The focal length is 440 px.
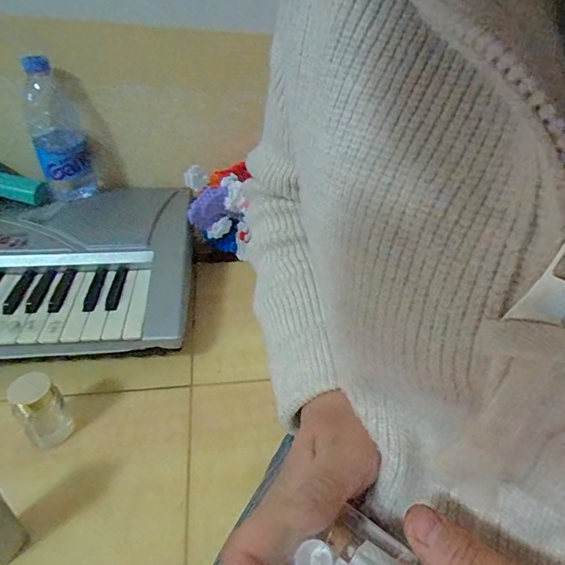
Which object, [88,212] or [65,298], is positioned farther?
[88,212]

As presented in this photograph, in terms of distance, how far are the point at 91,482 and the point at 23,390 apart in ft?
0.369

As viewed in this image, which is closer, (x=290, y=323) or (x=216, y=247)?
(x=290, y=323)

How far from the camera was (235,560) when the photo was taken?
0.193 meters

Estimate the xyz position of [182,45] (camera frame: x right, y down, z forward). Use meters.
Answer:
(-0.117, -0.277, 0.519)

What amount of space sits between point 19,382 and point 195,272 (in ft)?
0.967

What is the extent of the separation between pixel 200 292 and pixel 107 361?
0.171 metres

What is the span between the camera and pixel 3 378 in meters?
0.519

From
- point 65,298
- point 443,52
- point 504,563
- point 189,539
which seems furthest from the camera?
point 65,298

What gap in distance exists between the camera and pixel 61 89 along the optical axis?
0.622 meters

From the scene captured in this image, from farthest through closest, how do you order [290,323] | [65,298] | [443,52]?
[65,298] > [290,323] > [443,52]

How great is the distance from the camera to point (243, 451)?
1.576 ft

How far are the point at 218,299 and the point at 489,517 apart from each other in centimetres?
49.1

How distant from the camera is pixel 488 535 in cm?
21.6

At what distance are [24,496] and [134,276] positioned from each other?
278 millimetres

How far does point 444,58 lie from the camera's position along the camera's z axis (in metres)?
0.142

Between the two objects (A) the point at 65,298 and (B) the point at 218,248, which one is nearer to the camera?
(A) the point at 65,298

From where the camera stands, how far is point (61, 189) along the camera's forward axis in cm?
67.3

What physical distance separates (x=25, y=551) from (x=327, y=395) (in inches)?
13.22

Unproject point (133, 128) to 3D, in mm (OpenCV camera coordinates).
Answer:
(-244, -252, 727)

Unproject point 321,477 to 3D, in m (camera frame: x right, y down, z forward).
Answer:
(0.018, 0.089, 0.203)

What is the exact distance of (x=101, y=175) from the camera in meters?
0.714

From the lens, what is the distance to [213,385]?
1.783 ft
